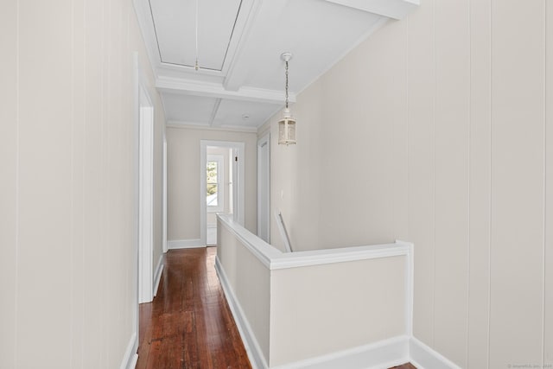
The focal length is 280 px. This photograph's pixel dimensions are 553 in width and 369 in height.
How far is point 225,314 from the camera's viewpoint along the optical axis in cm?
244

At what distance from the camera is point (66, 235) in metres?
0.90

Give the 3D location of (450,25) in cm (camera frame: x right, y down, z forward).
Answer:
(97, -89, 157)

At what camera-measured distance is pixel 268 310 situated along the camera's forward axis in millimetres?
1539

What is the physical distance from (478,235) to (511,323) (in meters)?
0.41

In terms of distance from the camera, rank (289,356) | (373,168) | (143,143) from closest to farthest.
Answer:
(289,356)
(373,168)
(143,143)

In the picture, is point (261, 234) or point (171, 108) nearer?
point (171, 108)

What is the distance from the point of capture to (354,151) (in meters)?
2.40

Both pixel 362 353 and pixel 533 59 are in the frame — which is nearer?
pixel 533 59

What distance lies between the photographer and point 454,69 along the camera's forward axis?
1.54 m

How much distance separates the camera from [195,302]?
2713 mm

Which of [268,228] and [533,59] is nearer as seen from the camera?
[533,59]

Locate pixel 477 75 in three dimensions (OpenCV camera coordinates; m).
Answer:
(1.02, -0.55, 1.43)

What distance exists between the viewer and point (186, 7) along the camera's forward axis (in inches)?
76.0

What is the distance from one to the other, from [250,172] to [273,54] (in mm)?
3362

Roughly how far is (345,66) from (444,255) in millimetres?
1783

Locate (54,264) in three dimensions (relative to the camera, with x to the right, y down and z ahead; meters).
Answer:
(-0.65, 0.24, 0.82)

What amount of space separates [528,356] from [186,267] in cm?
366

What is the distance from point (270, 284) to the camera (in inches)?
59.6

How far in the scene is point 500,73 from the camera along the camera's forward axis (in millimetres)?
1327

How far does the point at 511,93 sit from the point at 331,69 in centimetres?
175

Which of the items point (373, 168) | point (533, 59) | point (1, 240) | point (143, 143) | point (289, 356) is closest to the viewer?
point (1, 240)

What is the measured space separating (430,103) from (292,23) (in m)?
1.17
